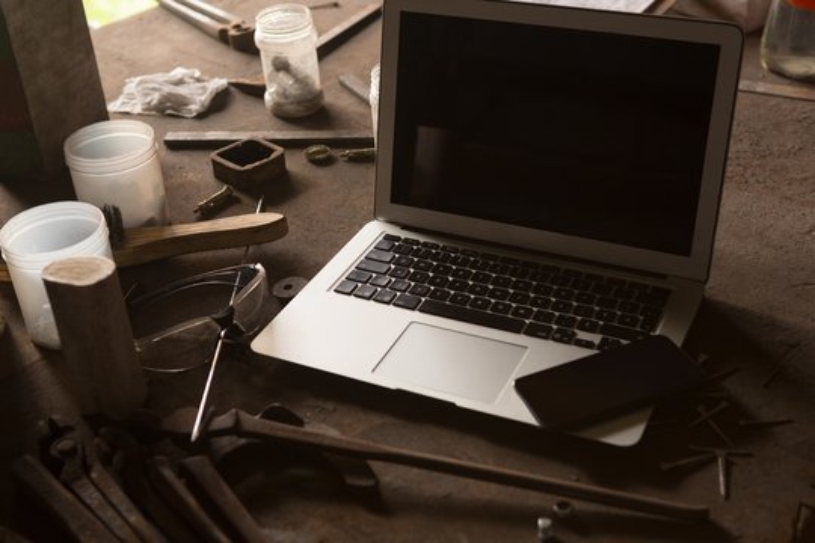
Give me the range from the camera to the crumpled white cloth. 1.74 meters, roughly.
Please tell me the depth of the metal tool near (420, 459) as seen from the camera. It's 1.13 meters away.
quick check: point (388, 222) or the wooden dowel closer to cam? That would be the wooden dowel.
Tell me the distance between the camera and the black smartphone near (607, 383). It's 1.16 meters away.
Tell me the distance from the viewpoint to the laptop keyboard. I'd say 1.27 meters.
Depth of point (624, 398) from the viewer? It's about 1.15 meters away.
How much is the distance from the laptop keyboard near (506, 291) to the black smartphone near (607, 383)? approx 0.15 meters
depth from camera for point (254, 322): I'd say 1.30 meters.
